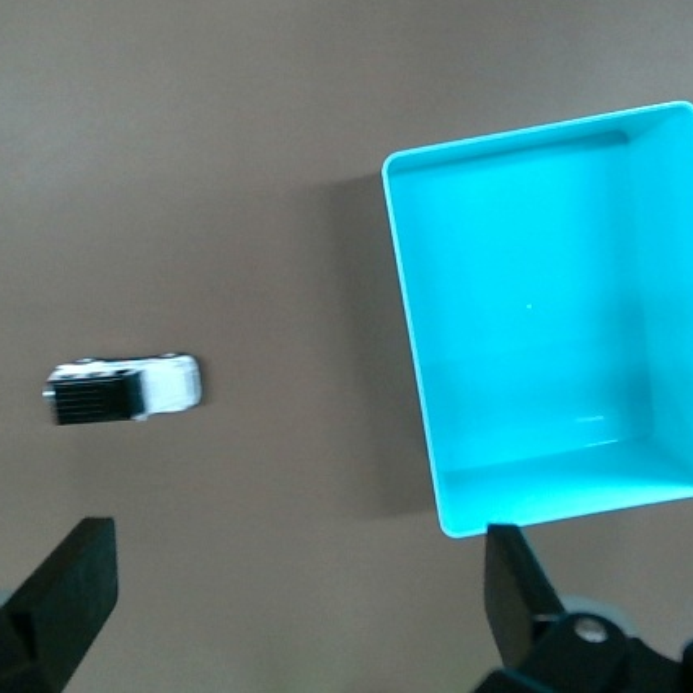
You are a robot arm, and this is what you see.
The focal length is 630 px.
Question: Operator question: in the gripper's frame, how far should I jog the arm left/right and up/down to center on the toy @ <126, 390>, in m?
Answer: Left: 0.182 m, then down: 0.063 m.

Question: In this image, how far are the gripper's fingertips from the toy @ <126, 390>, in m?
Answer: About 0.438 m.

